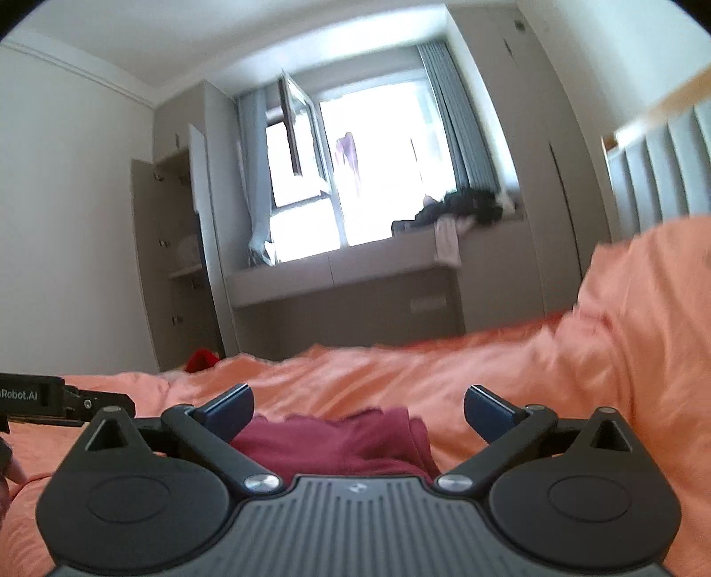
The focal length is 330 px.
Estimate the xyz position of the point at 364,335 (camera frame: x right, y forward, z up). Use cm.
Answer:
(1.8, 229.0, -17.3)

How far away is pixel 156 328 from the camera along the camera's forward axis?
5.993 feet

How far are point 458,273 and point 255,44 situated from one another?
206.7 centimetres

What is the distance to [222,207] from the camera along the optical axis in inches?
76.04

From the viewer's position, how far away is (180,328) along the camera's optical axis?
6.738ft

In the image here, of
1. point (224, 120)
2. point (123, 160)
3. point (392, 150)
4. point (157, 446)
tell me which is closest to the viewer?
point (157, 446)

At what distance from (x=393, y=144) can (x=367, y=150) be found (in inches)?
8.94

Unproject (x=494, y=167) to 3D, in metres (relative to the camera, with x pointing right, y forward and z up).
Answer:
(0.863, 1.884, 0.936)

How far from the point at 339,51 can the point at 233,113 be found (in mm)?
970

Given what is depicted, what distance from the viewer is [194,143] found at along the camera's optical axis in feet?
5.42

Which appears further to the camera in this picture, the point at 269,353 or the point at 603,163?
the point at 269,353

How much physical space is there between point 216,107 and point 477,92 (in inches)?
72.15

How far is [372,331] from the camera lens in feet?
7.47

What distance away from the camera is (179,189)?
7.163 ft

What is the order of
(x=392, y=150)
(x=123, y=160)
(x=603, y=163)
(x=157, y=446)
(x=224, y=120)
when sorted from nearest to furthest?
(x=157, y=446)
(x=603, y=163)
(x=123, y=160)
(x=224, y=120)
(x=392, y=150)

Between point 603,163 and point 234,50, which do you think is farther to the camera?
point 234,50

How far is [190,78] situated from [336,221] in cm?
164.7

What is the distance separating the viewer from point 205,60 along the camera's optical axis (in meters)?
1.71

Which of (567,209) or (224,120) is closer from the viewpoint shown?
(567,209)

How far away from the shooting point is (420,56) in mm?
1974

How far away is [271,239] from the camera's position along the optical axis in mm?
2224

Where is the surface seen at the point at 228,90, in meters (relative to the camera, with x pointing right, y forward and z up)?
(-1.063, 2.031, 1.747)

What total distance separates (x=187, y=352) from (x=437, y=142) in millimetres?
2499
